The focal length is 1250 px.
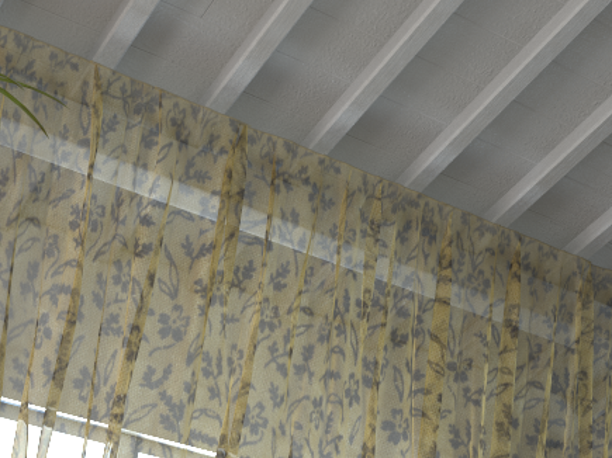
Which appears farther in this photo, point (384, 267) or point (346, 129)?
point (384, 267)

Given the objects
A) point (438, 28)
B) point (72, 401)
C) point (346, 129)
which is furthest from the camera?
point (72, 401)

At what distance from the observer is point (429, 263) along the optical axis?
918cm

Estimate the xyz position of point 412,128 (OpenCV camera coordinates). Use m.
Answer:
(0.38, -0.36, 4.56)

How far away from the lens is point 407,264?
977cm

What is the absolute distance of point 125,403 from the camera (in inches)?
371

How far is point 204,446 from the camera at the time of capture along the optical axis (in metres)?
9.29

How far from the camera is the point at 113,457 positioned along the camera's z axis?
13405 mm

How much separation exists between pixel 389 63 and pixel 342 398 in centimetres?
425

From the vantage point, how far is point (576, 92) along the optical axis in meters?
4.51

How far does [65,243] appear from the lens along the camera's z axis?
9769 mm

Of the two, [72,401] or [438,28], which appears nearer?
[438,28]

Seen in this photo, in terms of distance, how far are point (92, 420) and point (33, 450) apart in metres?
0.49

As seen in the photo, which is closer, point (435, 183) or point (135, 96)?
point (435, 183)

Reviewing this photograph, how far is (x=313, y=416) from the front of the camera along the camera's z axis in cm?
860

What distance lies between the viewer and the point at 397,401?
9.83 metres

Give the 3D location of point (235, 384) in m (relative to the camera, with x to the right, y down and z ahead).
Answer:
(-0.54, 1.19, 9.47)

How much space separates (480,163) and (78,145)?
18.3ft

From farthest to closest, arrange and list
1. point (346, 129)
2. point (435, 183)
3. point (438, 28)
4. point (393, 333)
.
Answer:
point (393, 333), point (435, 183), point (346, 129), point (438, 28)

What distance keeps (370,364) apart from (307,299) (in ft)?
2.31

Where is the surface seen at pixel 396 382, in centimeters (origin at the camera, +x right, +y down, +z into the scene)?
(71, 122, 988)

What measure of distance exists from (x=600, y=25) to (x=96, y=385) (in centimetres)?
594

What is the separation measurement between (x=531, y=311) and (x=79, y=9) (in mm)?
5754
